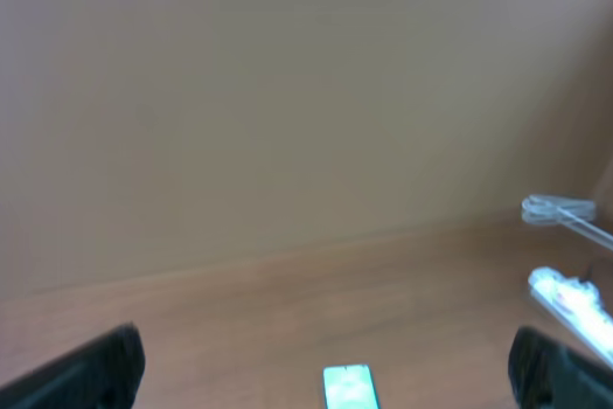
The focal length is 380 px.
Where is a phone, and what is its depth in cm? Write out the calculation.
Pixel: (348, 379)
Edge pixels: (326, 396), (375, 391)
Size in pixels = √((375 − 326)² + (396 − 391)²) = 49 px
Physical size ≈ 6.7 cm
Distance from the camera = focal length × physical size ÷ size in pixels = 380 × 6.7 ÷ 49 = 52.0 cm
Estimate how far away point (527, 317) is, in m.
0.66
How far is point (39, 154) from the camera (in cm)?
49.6
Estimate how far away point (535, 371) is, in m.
0.09
